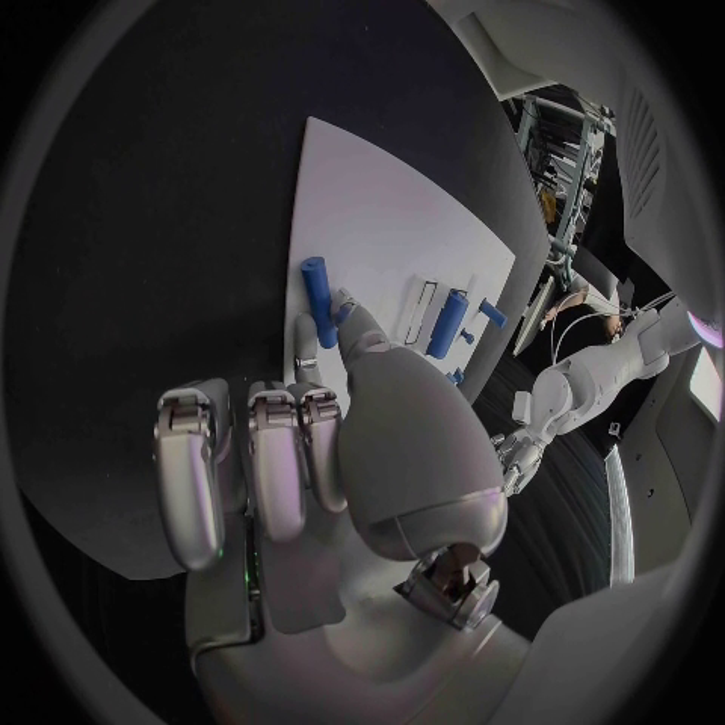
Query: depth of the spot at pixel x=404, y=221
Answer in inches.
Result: 5.4
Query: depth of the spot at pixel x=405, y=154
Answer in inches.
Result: 4.3
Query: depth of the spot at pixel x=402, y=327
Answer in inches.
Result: 7.9
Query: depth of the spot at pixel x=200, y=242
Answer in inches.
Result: 3.0
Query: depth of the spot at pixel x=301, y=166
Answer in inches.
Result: 3.3
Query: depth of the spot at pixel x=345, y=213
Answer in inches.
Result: 4.4
